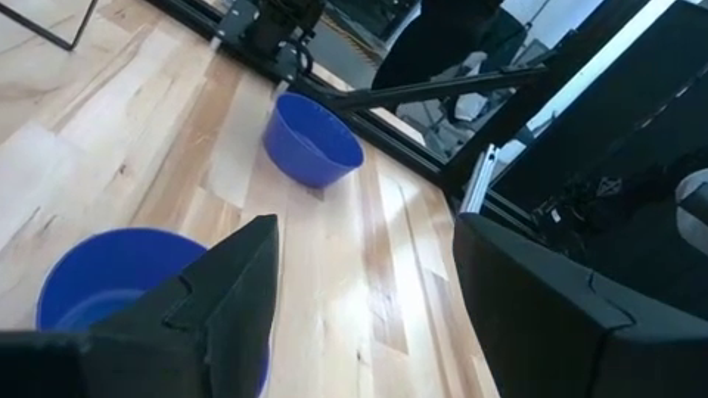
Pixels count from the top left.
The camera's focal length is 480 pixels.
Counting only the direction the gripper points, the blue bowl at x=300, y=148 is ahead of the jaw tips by 0.383 meters.
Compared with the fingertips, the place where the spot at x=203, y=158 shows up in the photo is higher.
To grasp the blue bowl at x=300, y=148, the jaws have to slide left.
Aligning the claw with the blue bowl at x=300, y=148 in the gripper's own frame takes 0.041 meters to the left and 0.111 meters down.
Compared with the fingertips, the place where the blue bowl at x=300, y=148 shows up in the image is higher.
